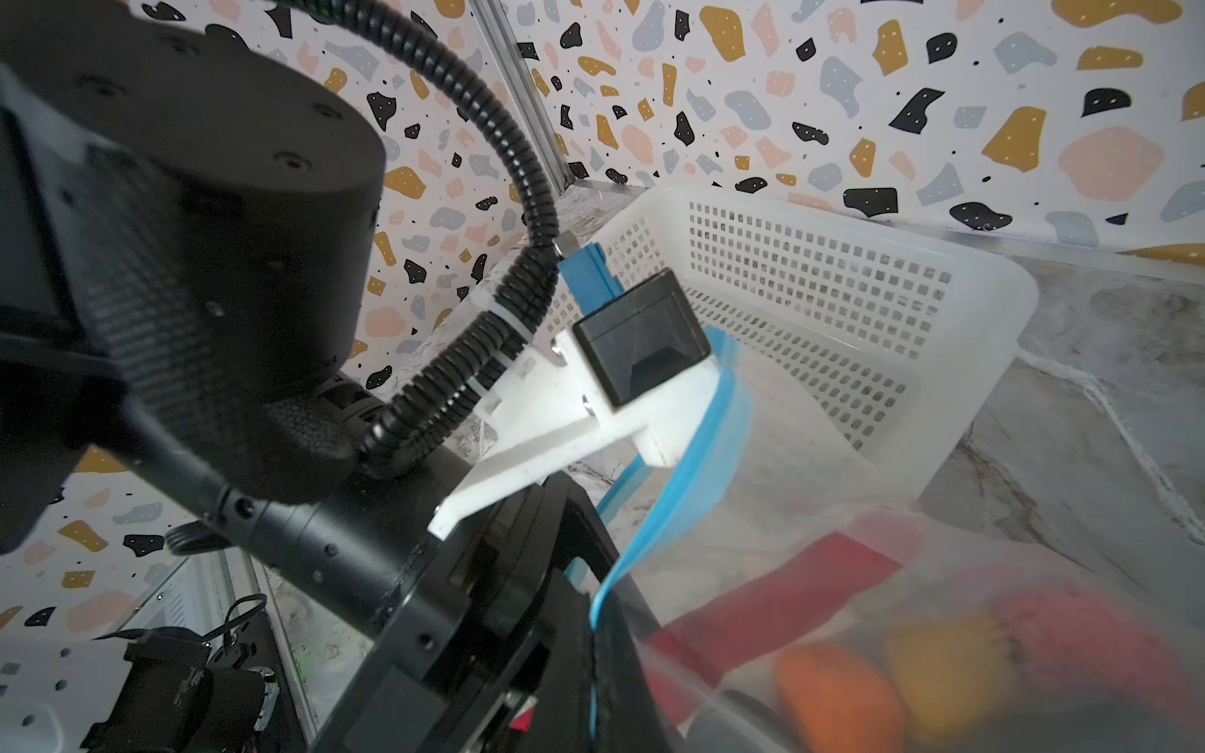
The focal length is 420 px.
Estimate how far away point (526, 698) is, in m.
0.113
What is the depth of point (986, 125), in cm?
37.7
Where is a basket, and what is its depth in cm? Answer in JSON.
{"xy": [889, 315], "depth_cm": 35.8}
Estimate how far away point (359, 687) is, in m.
0.094
